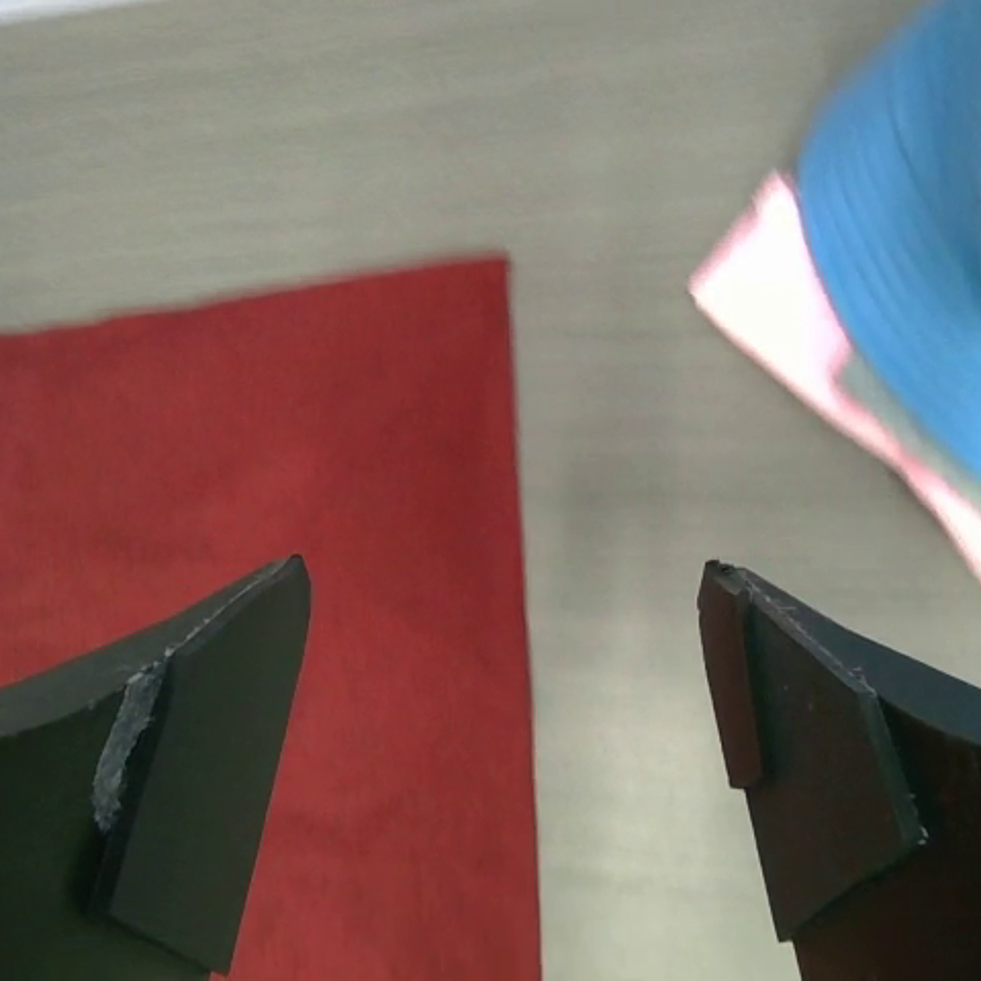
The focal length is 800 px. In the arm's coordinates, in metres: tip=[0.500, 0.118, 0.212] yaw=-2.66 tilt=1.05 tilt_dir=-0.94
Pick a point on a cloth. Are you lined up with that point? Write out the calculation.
Cloth: at (755, 287)
Spot straight below the gripper: (631, 600)
Error right in the image ≈ 0.053 m
Error up in the image ≈ 0.121 m
Image right, in the arm's axes = (cos(yaw), sin(yaw)) = (cos(-2.66), sin(-2.66)) = (-0.886, -0.463)
Image up, in the arm's axes = (-sin(yaw), cos(yaw)) = (0.463, -0.886)
Move = error right * image right + error up * image up = 0.053 * (-0.886, -0.463) + 0.121 * (0.463, -0.886) = (0.009, -0.132) m
Goal = tip + move = (0.500, 0.118) + (0.009, -0.132) = (0.509, -0.014) m
Distance to move = sqrt(0.009^2 + (-0.132)^2) = 0.132 m
Lined up (within 0.02 m)? 0.132 >= 0.02, so no
